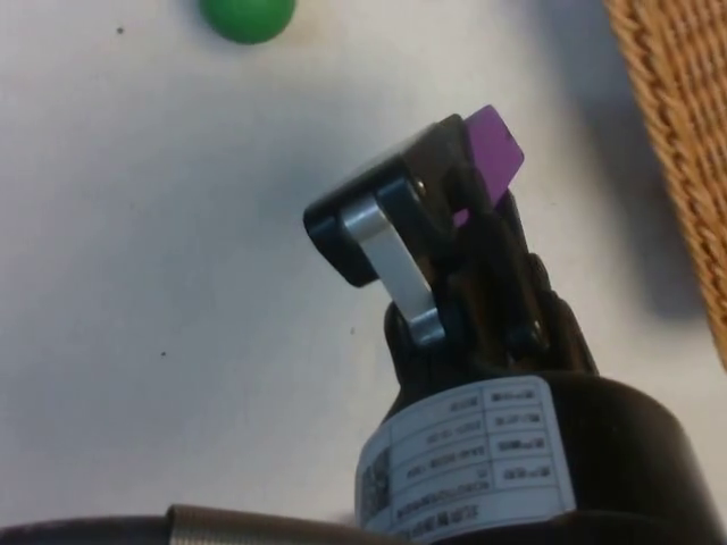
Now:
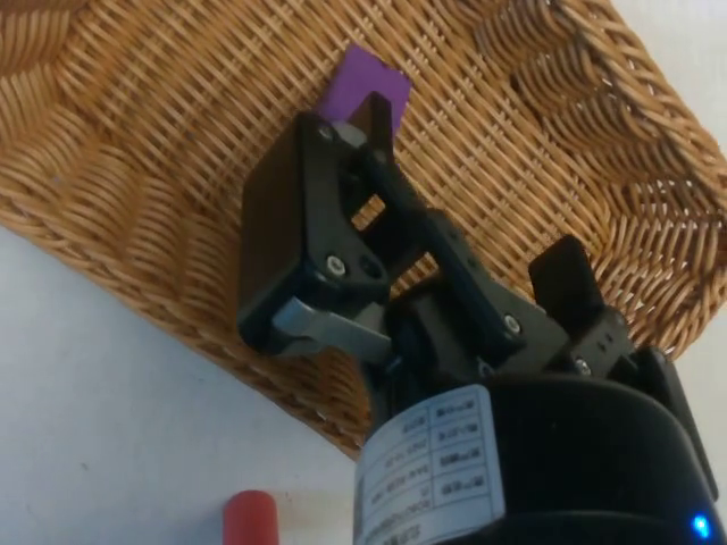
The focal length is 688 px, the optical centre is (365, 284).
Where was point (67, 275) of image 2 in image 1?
[509, 68]
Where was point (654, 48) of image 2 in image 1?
out of view
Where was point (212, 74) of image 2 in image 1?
out of view
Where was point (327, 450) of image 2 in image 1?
[609, 301]
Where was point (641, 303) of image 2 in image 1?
out of view
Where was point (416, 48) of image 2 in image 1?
out of view
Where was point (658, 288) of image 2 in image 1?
out of view
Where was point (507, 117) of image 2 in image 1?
out of view
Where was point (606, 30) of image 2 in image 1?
out of view
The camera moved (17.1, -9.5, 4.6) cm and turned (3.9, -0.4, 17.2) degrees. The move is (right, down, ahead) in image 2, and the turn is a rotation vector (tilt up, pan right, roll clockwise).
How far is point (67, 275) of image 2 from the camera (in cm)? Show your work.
Same point in image 1: (509, 68)
Lens distortion: small
Without the rotation = (509, 68) rotated by (-3.9, 0.4, -17.2) degrees = (449, 85)
Disparity in x = 449 - 67 = 382 px
Pixels from centre = 449 - 365 = 84 px
Depth = (focal length × move right - pixels from centre × move ahead) / disparity = (688 × 17.1 - 84 × 4.6) / 382 = (11764.8 - 386.4) / 382 = 11378.4 / 382 = 29.8 cm
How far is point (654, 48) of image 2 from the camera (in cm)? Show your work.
Same point in image 1: out of view, so can't triangulate
Estimated depth ≈ 30.8 cm
